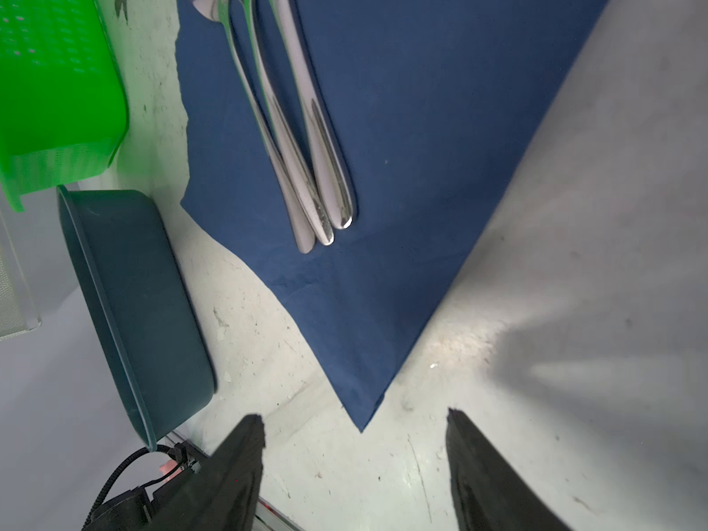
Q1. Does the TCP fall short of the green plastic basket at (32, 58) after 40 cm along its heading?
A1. No.

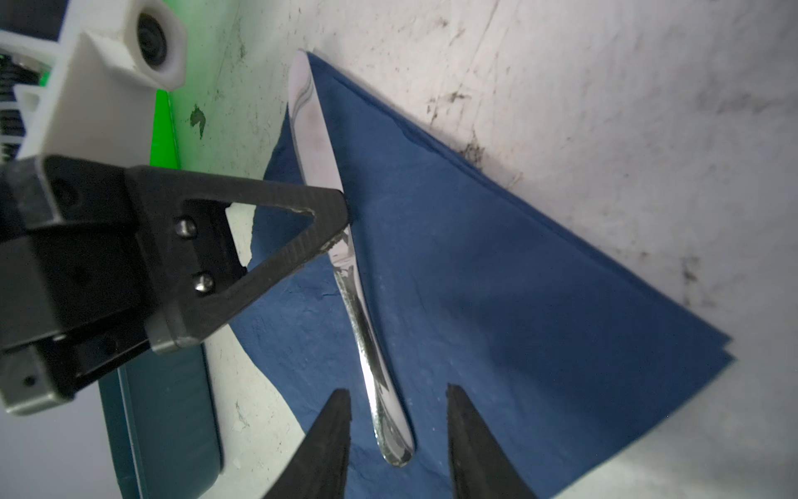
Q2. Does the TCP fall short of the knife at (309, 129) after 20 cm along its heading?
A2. No.

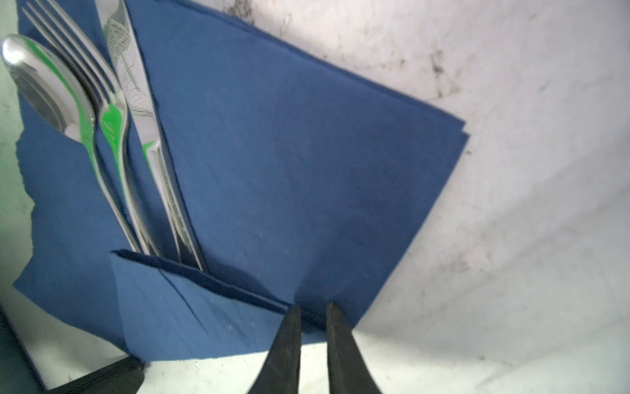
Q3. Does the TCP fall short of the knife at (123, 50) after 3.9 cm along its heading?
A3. Yes.

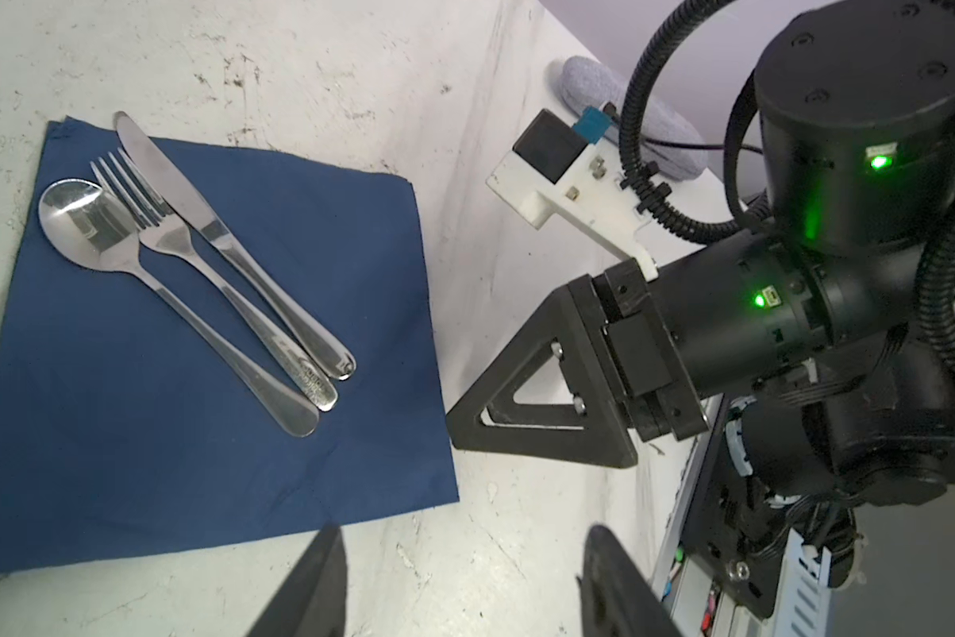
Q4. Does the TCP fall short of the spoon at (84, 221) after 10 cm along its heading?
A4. Yes.

